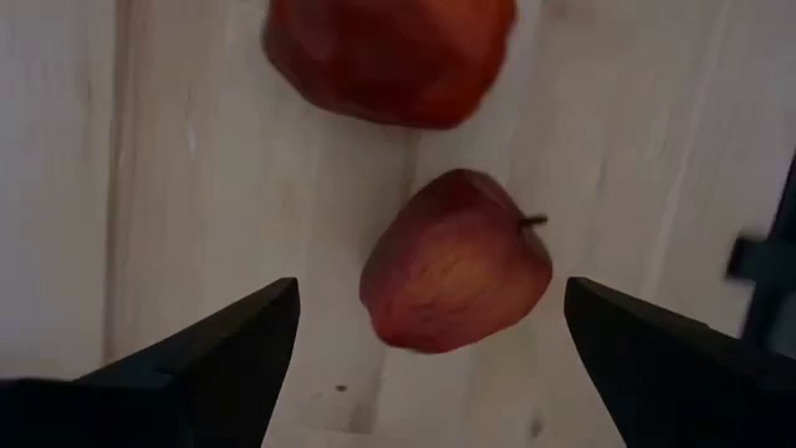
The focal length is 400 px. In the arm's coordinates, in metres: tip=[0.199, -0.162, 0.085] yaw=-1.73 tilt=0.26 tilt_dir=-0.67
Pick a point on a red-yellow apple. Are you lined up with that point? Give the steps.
Red-yellow apple: at (457, 273)
Where the gripper would land: (416, 268)
Offset right in the image ≈ 0.014 m
Offset up in the image ≈ -0.002 m
Image right, in the arm's axes = (cos(yaw), sin(yaw)) = (cos(-1.73), sin(-1.73)) = (-0.159, -0.987)
Image up, in the arm's axes = (-sin(yaw), cos(yaw)) = (0.987, -0.159)
Move = offset right * image right + offset up * image up = 0.014 * (-0.159, -0.987) + (-0.002) * (0.987, -0.159) = (-0.004, -0.013) m
Target = tip + move = (0.199, -0.162) + (-0.004, -0.013) = (0.195, -0.175) m
Length of the move = sqrt((-0.004)^2 + (-0.013)^2) = 0.014 m
Lined up (within 0.02 m)? 0.014 < 0.02, so yes
